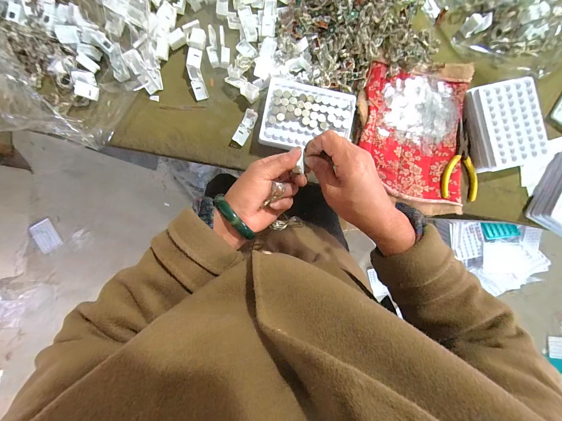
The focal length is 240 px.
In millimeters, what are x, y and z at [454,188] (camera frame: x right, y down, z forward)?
(268, -34, 371)

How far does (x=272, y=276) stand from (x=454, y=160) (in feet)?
1.118

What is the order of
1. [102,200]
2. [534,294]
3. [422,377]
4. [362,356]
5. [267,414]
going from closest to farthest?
[267,414]
[422,377]
[362,356]
[102,200]
[534,294]

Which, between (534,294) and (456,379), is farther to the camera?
(534,294)

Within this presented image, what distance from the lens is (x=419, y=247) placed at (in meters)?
0.252

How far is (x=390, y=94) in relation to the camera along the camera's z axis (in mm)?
365

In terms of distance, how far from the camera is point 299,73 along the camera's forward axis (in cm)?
37.2

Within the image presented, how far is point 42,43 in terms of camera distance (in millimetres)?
330

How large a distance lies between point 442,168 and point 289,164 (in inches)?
10.17

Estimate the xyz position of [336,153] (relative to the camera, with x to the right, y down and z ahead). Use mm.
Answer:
(60, -61, 257)

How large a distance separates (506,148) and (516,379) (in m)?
0.312

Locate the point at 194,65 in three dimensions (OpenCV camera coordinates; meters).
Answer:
(-0.129, -0.217, 0.357)

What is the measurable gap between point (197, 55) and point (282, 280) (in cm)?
34.8

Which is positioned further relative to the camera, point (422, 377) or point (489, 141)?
point (489, 141)

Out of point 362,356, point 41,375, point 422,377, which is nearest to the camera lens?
point 422,377

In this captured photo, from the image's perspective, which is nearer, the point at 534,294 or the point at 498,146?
the point at 498,146

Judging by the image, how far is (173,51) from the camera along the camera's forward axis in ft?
1.203

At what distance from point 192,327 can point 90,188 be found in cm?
112.7

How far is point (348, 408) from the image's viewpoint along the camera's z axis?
4.67 inches

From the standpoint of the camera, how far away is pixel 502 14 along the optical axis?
0.370m

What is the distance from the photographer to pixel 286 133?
1.169 ft

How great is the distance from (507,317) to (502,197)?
0.762 feet

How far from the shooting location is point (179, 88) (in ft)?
1.213
